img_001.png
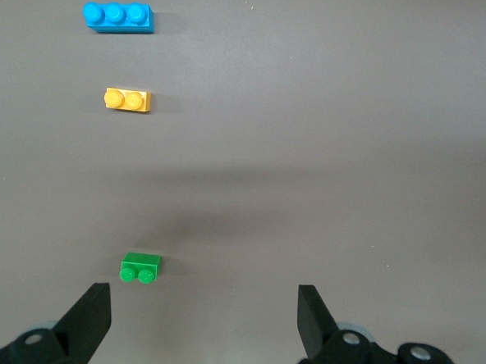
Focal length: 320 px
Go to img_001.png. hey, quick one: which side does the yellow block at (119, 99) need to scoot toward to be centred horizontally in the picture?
right
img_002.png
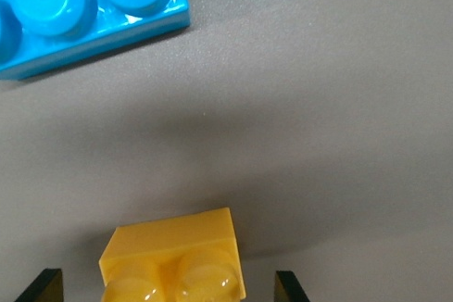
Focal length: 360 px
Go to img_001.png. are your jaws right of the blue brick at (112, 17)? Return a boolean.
true
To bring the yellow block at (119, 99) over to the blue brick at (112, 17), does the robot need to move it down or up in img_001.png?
up
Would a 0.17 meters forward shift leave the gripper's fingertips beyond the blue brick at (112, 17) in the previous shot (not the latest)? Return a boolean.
false
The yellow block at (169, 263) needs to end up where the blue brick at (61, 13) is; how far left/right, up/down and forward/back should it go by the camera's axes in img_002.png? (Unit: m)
left 0.035, up 0.098 and back 0.036
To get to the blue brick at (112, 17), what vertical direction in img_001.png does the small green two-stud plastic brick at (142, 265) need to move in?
up
